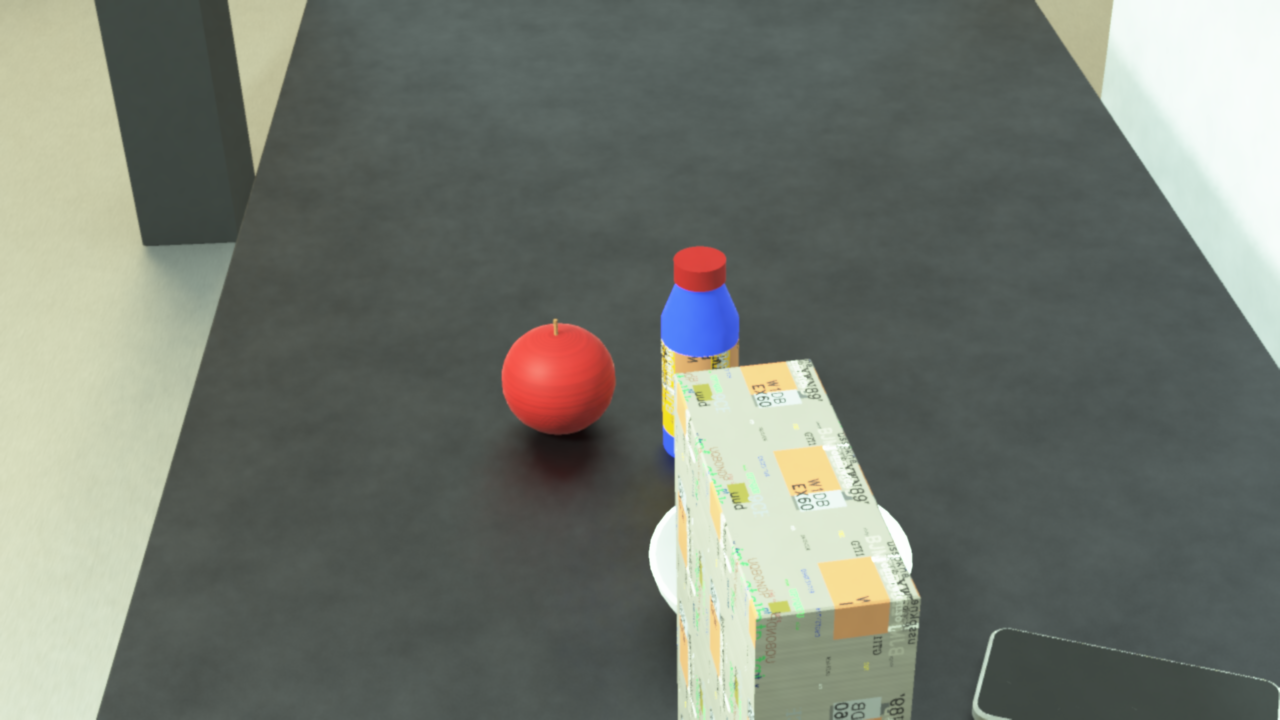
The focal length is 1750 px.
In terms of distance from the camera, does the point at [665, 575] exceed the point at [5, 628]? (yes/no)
no
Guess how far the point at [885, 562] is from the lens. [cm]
63.8 cm
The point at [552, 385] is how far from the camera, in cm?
104.1 cm
